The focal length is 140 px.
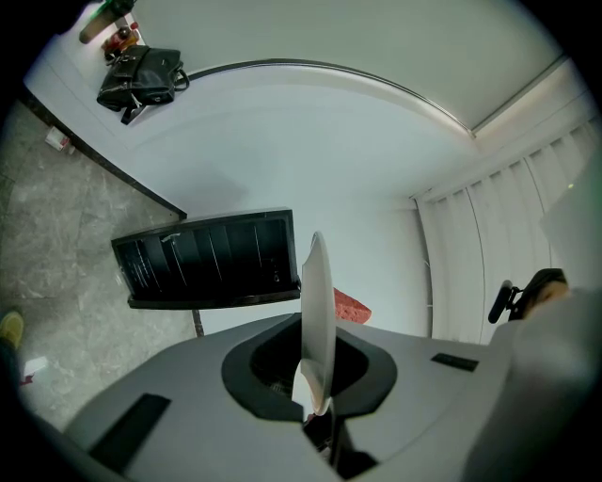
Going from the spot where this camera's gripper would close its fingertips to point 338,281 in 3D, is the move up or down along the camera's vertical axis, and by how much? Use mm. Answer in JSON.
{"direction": "down", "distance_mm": 351}

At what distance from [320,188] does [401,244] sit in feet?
4.070

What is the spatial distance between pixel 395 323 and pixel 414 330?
0.450m

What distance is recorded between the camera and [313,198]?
1355 millimetres

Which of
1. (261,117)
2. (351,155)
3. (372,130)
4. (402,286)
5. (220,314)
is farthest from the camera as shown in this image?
(402,286)

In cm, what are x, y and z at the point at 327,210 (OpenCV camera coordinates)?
(24.4, -31.8, 142.5)

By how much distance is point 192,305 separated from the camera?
56.2cm

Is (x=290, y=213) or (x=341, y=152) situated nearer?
(x=290, y=213)

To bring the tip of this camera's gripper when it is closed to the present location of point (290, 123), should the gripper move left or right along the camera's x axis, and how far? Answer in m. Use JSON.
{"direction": "left", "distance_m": 0.073}

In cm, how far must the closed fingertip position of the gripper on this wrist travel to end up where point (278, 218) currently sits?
51.1

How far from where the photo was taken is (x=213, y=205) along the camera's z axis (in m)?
1.116

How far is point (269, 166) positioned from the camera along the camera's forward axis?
0.823 metres

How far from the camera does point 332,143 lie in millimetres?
712

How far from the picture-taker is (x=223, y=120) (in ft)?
1.479

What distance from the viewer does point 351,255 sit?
1.448 metres

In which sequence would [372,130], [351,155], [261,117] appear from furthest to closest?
[351,155] > [372,130] > [261,117]

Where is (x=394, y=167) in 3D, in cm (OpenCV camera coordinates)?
(74.4, -61.1, 97.4)

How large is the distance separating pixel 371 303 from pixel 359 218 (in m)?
0.948

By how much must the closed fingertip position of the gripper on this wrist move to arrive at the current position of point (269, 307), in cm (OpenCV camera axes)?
(-33.0, 56.3, 112.2)

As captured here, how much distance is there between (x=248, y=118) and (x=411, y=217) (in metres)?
2.079

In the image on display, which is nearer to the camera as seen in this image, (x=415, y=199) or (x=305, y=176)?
(x=305, y=176)

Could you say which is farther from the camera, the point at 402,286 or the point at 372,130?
the point at 402,286

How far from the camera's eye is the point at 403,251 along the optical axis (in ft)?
5.151

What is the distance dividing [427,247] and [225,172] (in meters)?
2.392

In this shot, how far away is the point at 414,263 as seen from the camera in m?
1.577

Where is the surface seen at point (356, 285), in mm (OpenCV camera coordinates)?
(549, 470, 1413)

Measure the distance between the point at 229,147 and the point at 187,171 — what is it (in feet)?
1.102
